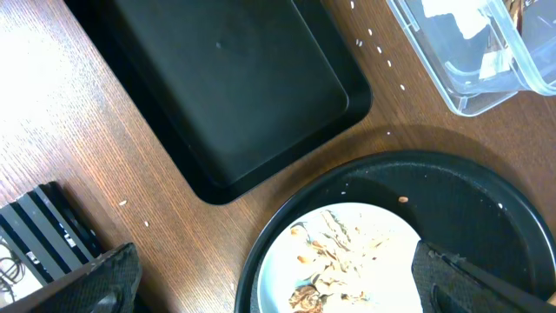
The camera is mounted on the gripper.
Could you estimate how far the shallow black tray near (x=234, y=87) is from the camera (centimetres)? Around 28.7cm.
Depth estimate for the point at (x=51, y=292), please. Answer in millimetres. I'd estimate 62mm.
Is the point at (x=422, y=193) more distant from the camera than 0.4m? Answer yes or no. No.
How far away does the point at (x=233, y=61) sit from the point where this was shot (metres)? 0.284m or so.
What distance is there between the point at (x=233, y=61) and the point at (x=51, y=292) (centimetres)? About 25.6cm, straight-line.
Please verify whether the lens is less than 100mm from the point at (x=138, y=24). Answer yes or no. No.
